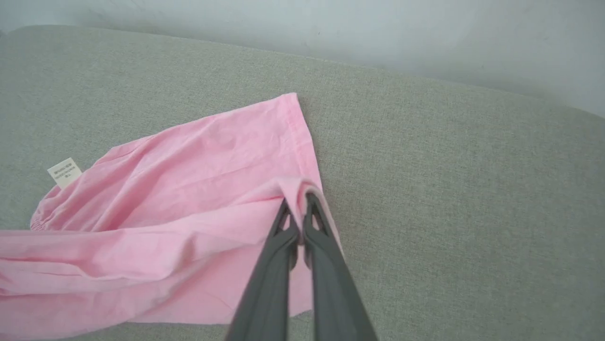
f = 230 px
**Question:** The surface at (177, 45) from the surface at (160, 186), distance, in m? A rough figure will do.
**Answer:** Approximately 0.25 m.

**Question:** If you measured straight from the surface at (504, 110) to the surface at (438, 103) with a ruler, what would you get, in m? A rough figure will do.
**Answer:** Approximately 0.08 m.

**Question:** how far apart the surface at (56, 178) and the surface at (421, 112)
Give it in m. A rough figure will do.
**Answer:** Approximately 0.47 m.

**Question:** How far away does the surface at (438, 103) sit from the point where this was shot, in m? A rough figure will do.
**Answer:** Approximately 0.28 m.

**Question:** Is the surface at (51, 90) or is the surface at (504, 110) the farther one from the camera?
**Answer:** The surface at (51, 90).

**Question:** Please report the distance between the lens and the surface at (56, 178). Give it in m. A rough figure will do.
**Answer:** Approximately 0.28 m.

